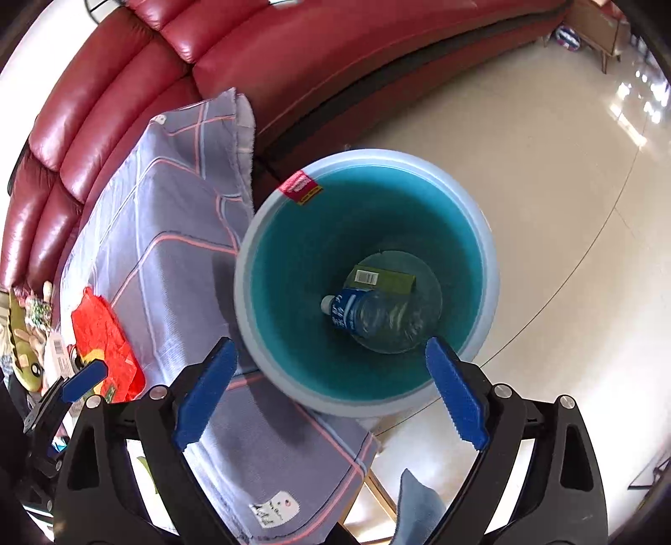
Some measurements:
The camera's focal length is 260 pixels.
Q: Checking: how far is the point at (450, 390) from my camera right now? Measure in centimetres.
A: Around 8.2 cm.
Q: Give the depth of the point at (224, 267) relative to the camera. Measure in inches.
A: Roughly 11.4 in.
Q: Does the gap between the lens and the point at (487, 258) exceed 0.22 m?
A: no
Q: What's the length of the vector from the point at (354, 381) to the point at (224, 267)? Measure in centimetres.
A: Roughly 19.4 cm in a straight line.
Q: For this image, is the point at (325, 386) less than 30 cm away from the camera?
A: yes
